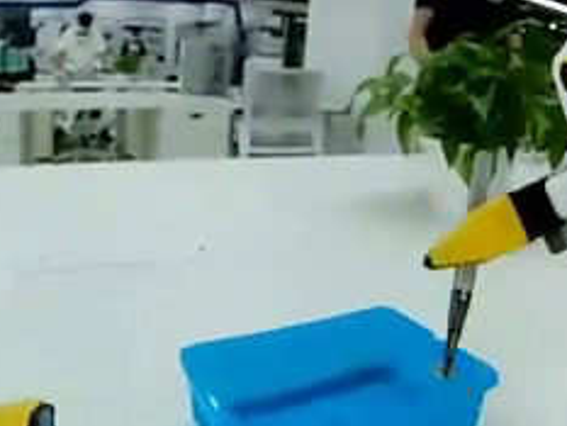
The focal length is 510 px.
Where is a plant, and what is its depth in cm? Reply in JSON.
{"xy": [483, 96], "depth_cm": 72.3}
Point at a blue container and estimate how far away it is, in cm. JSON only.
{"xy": [320, 407], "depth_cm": 32.6}
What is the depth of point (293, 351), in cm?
33.7
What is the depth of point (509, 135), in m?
0.75
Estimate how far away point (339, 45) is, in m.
3.59
